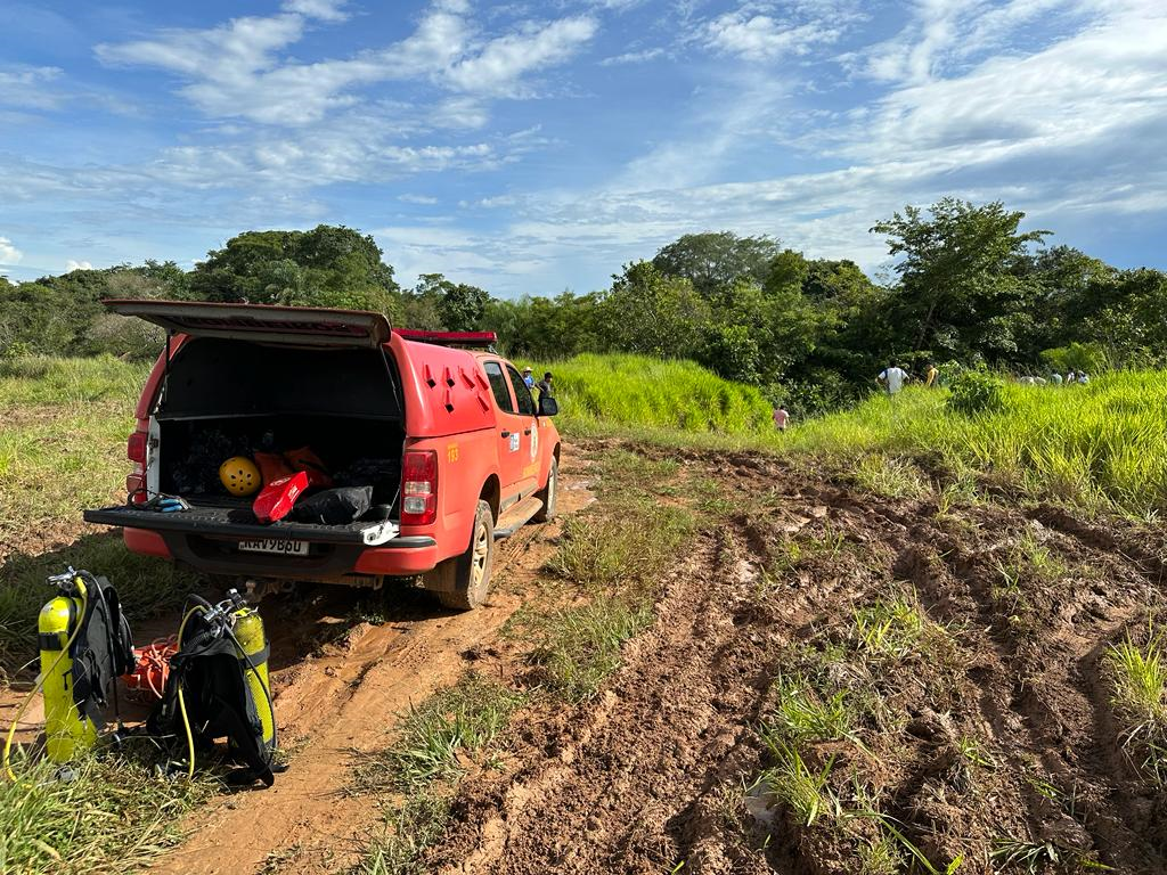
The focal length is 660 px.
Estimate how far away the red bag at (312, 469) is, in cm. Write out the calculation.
Opposite edges: (291, 449), (329, 486)
Physical span ≈ 34.9 cm
Span in the image = sqrt((329 - 291)^2 + (486 - 449)^2) = 53 px
Depth = focal length * physical span / span in the image = 660 * 34.9 / 53 = 434.6 cm
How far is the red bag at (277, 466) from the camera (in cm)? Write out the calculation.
Opposite edges: (257, 451), (269, 483)
Physical span ≈ 21.5 cm
Span in the image = sqrt((269 - 257)^2 + (483 - 451)^2) = 34 px
Depth = focal length * physical span / span in the image = 660 * 21.5 / 34 = 417.4 cm
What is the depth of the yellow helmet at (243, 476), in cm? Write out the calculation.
Opposite edges: (218, 476), (262, 476)
Physical span ≈ 26.9 cm
Span in the image = 262 - 218 = 44 px
Depth = focal length * physical span / span in the image = 660 * 26.9 / 44 = 403.5 cm
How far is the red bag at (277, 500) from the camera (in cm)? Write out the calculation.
Opposite edges: (302, 470), (264, 523)
Physical span ≈ 36.3 cm
Span in the image = sqrt((302 - 264)^2 + (523 - 470)^2) = 65 px
Depth = focal length * physical span / span in the image = 660 * 36.3 / 65 = 368.6 cm
